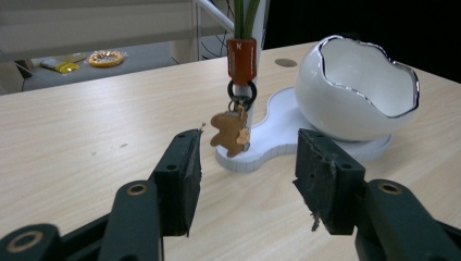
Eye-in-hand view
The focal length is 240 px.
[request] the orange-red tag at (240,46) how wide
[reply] 2.2 centimeters
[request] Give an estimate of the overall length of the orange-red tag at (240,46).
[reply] 3.7 centimeters
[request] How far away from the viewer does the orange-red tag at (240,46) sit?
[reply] 18.0 centimeters
